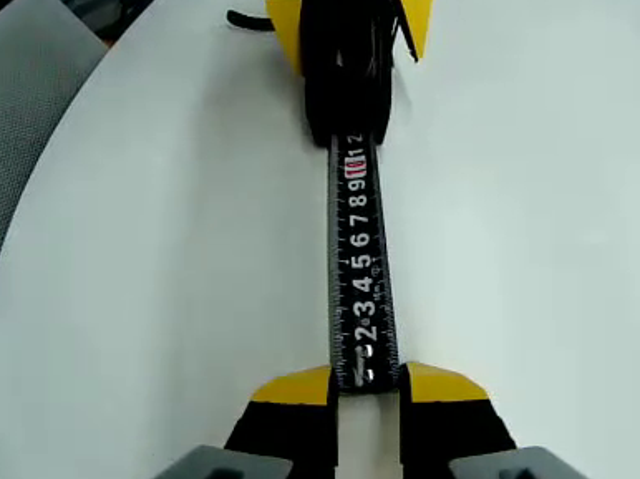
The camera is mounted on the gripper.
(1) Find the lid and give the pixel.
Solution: I don't see any lid in this image.
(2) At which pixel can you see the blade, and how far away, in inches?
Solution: (360, 274), 5.3 inches
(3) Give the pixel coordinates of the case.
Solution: (347, 42)
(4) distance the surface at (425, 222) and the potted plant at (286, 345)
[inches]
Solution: I don't see a potted plant.
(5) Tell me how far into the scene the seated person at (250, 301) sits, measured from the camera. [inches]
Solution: I can't see the seated person here.
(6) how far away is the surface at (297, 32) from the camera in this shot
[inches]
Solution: 6.4 inches
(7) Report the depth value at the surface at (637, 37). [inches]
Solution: 8.5 inches
